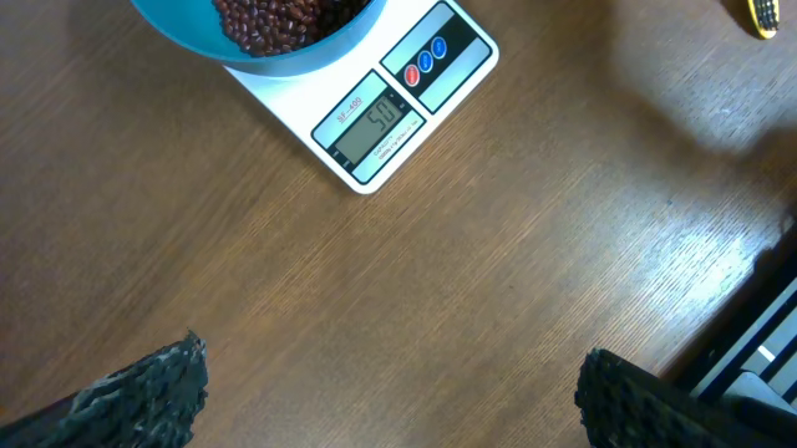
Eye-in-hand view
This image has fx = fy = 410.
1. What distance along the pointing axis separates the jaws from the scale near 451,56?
10.0 inches.
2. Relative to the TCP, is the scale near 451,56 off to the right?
Yes.
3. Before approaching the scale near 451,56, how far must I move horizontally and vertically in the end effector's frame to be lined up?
1.5 inches right and 2.1 inches up.
